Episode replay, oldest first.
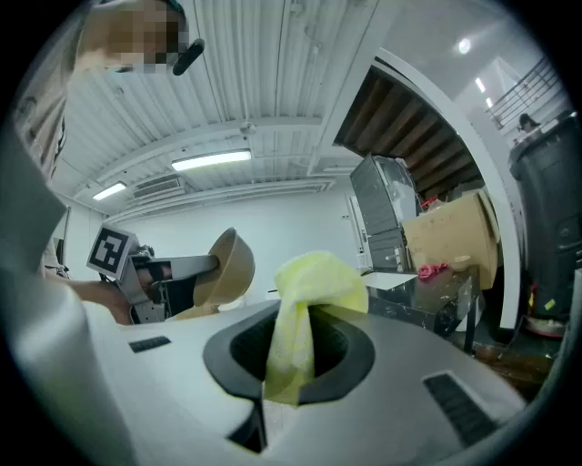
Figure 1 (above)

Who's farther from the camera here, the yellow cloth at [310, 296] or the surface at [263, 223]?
The surface at [263, 223].
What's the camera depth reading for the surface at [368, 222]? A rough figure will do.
149 centimetres.
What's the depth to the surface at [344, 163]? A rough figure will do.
252 centimetres.
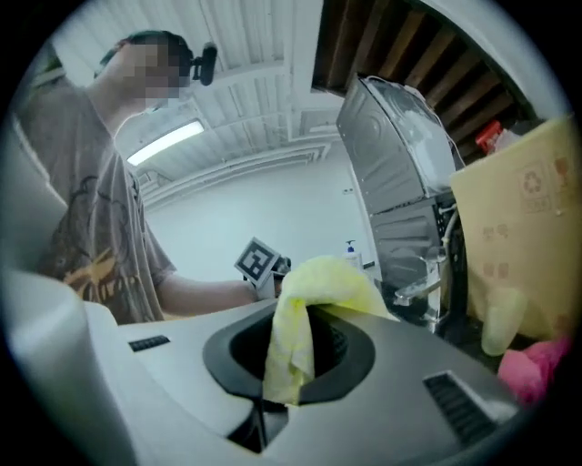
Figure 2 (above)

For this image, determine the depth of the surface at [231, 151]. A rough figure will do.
212 centimetres.
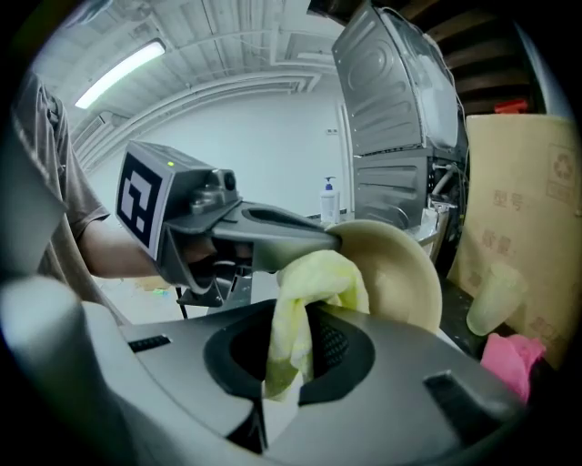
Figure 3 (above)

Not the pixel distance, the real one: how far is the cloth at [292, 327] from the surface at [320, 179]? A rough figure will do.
237 centimetres.
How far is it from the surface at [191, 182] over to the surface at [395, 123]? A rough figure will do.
75 centimetres.
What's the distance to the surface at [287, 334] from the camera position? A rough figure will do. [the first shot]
8 centimetres.
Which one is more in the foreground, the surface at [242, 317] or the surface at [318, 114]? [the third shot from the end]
The surface at [242, 317].
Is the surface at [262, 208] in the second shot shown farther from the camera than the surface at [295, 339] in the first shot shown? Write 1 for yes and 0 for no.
1
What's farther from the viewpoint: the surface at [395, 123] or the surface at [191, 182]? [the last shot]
The surface at [395, 123].
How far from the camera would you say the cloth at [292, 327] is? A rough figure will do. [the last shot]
7 centimetres.
